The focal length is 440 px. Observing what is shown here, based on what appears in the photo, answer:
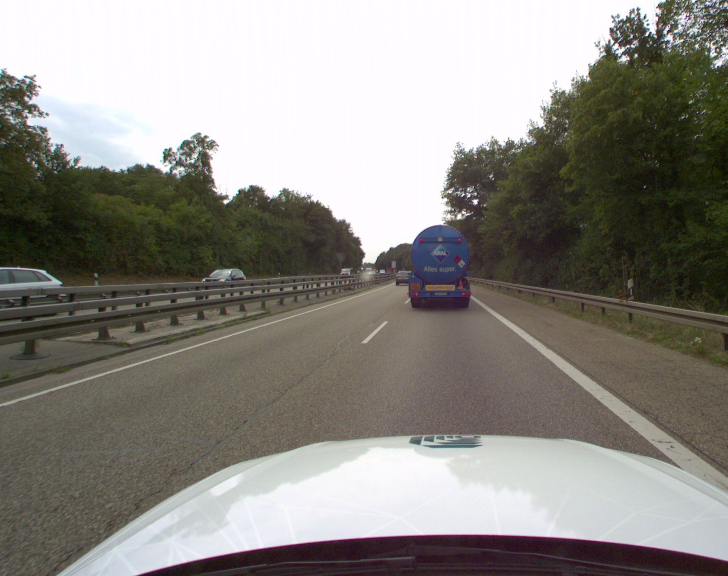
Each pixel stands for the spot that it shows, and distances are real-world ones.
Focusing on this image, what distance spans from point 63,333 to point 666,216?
56.3ft

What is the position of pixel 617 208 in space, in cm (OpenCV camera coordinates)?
(1043, -321, 1636)

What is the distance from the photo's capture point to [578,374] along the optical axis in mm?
5921

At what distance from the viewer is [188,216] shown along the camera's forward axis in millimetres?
47599

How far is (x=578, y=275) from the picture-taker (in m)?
23.4

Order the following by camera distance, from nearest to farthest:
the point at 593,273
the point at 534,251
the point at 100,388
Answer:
the point at 100,388 → the point at 593,273 → the point at 534,251

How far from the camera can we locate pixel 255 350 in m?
9.28

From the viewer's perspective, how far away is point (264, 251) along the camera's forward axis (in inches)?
2519

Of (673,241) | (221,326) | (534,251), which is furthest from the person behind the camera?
(534,251)

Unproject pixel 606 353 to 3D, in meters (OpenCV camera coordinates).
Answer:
(4.37, 1.17, 7.30)

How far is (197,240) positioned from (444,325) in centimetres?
3764

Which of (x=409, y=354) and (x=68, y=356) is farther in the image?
(x=68, y=356)

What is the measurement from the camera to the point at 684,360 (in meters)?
6.40

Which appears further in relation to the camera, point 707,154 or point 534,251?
point 534,251

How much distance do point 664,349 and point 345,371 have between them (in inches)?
231

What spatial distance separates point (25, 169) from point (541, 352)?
2992 cm

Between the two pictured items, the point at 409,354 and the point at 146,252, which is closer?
the point at 409,354

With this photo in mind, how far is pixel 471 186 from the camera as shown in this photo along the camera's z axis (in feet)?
174

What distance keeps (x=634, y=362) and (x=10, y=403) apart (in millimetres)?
8343

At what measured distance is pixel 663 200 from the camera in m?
13.7

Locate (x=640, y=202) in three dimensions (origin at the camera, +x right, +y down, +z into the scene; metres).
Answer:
(10.31, -3.11, 14.69)

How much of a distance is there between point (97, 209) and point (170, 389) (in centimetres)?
3107

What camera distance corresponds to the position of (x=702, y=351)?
682 centimetres
